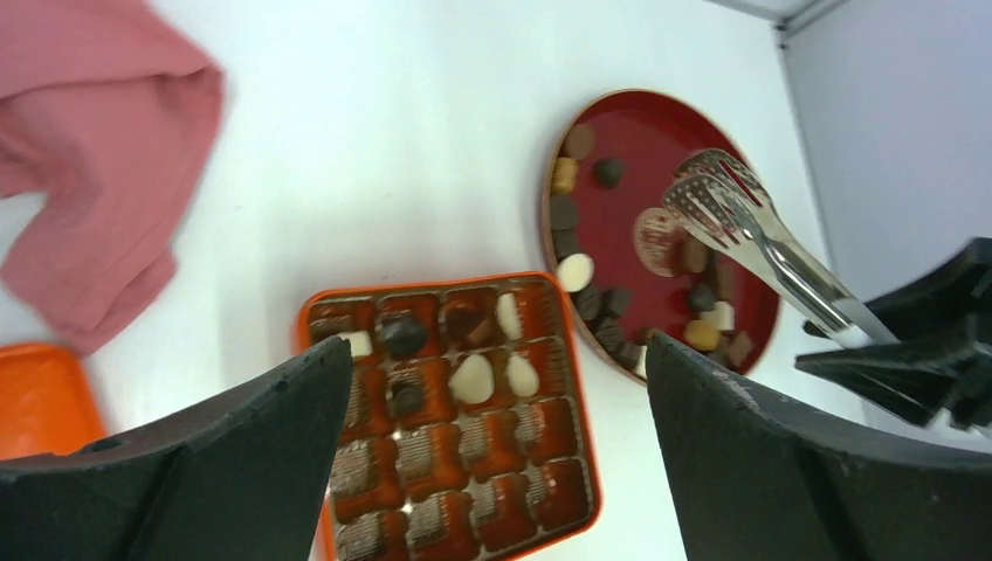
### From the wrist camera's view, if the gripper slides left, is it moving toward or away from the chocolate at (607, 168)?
away from

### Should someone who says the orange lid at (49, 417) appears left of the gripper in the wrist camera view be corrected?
no

